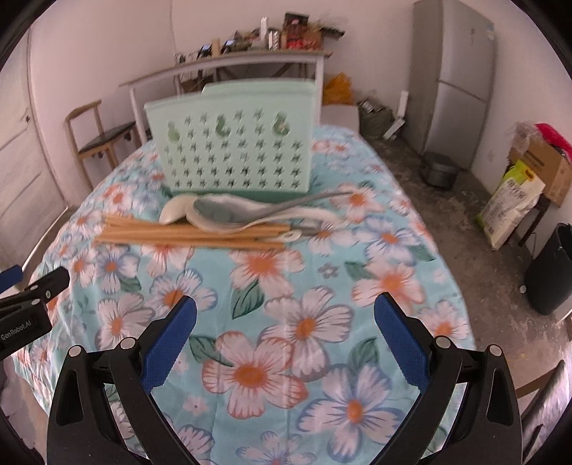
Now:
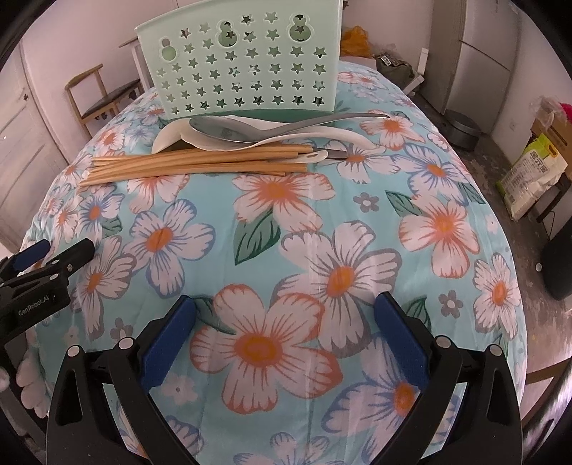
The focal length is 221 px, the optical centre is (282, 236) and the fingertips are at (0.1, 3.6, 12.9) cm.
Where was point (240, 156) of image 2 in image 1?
[234, 235]
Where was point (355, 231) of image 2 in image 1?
[318, 293]
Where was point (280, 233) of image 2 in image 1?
[264, 298]
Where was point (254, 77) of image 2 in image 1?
[244, 164]
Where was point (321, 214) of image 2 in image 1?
[293, 284]
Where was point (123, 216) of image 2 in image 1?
[142, 277]
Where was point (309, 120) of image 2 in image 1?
[287, 201]
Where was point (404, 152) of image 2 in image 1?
[364, 224]
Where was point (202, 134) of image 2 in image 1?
[204, 216]
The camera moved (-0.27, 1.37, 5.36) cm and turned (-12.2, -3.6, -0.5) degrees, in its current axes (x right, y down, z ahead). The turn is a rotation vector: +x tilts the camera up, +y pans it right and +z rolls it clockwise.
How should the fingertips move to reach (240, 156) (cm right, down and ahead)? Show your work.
Same point in image 1: (234, 235)
Lens distortion: too large to triangulate
Depth by eye: about 15.8 cm
Right of the camera: about -3.3 cm
Down from the camera: about -6.1 cm
From the fingertips = (right, down, depth) - fingertips = (-3.3, -6.1, 15.8) - (0.1, 3.6, 12.9) = (-3.4, -9.7, 2.9) cm
Between the fingers? no
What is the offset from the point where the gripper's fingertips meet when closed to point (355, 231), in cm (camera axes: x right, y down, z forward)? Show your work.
Same point in image 1: (318, 293)
Lens distortion: too large to triangulate
Depth by eye: about 12.4 cm
Right of the camera = (x - centre x) * depth / focal length = (355 - 282) * 12.4 / 221 = 4.1 cm
Down from the camera = (y - centre y) * depth / focal length = (231 - 236) * 12.4 / 221 = -0.3 cm
From the fingertips = (right, down, depth) - fingertips = (4.1, -0.3, 12.4) - (0.1, 3.6, 12.9) = (4.0, -3.9, -0.5) cm
Between the fingers? no
